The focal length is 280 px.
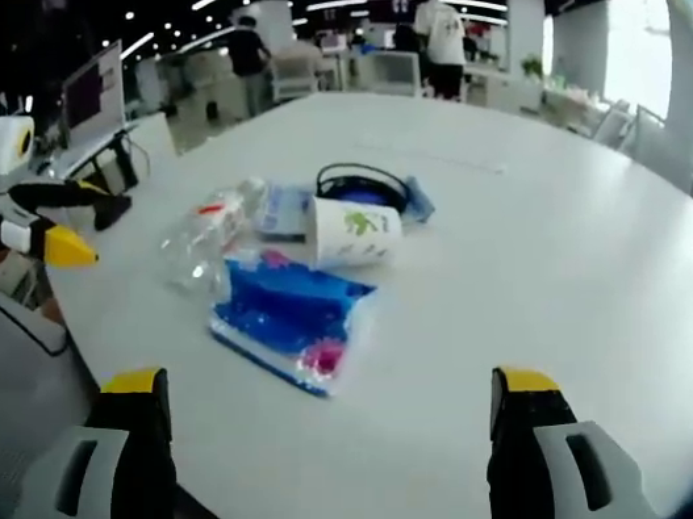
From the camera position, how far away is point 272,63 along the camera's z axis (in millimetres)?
2435

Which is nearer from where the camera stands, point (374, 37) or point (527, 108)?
point (527, 108)

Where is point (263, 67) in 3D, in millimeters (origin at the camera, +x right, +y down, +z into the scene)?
(-952, -2295, 2648)

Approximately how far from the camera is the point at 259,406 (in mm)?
179

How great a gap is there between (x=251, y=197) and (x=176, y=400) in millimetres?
259

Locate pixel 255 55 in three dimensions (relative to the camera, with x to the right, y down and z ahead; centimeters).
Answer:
(-104.0, -243.4, 254.4)

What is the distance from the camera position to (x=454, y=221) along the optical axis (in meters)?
0.33

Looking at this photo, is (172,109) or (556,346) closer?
(556,346)

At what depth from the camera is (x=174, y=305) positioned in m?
0.25

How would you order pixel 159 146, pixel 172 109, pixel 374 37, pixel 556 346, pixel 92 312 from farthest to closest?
1. pixel 172 109
2. pixel 374 37
3. pixel 159 146
4. pixel 92 312
5. pixel 556 346

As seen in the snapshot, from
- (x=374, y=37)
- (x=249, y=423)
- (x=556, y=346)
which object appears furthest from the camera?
(x=374, y=37)

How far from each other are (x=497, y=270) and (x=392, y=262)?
0.12 meters

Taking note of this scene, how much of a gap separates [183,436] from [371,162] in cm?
46.8

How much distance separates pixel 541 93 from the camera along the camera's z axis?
2.06 metres

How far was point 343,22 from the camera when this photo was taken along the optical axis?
96.65 inches

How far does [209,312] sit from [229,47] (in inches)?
147.64

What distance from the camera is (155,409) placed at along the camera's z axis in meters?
0.07

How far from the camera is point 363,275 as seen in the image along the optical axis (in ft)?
0.90

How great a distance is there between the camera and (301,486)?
13.5 cm

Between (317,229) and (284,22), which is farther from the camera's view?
(284,22)

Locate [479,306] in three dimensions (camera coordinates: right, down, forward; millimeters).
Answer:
(123, 44, 235)

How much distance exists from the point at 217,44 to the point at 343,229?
180.13 inches

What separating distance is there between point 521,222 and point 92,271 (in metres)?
0.63
